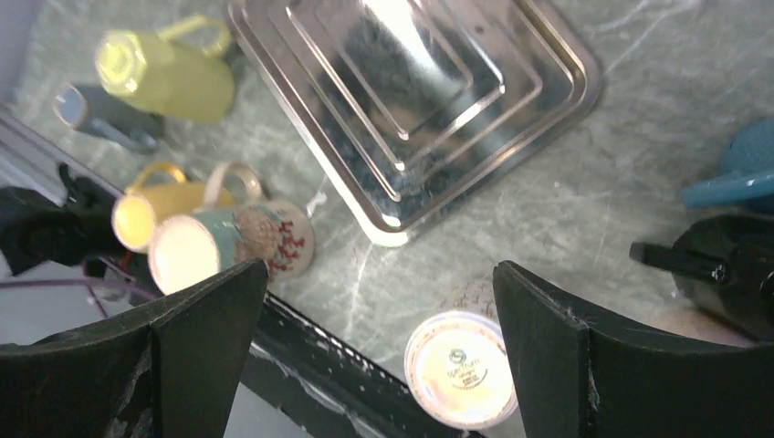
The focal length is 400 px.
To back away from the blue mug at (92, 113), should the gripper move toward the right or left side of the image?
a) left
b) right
b)
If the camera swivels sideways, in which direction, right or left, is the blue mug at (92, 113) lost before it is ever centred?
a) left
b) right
b)
